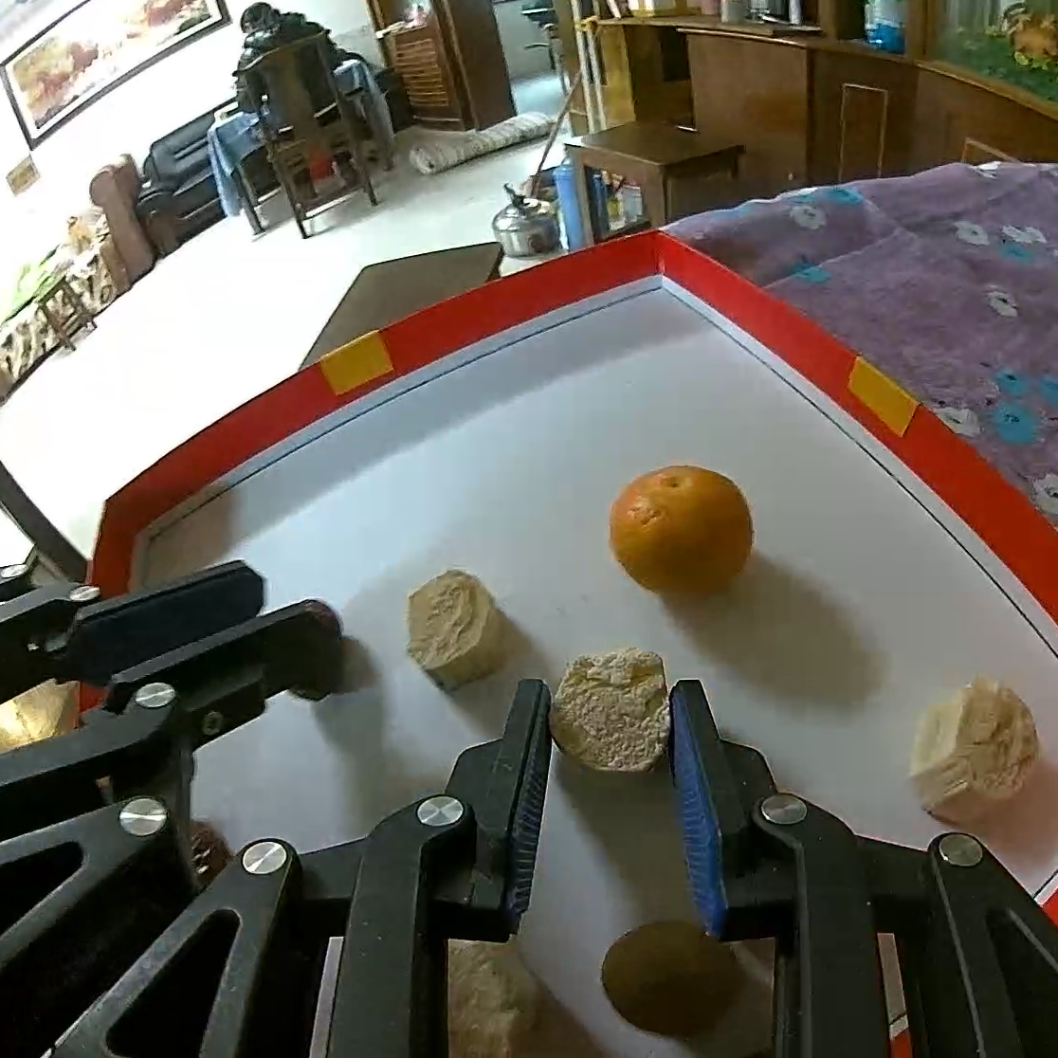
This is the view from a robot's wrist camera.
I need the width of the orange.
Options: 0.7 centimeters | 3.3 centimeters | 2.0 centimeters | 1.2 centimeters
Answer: 3.3 centimeters
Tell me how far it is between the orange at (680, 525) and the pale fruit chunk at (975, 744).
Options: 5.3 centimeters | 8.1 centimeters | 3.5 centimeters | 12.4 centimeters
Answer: 8.1 centimeters
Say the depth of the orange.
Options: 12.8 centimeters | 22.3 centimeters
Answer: 12.8 centimeters
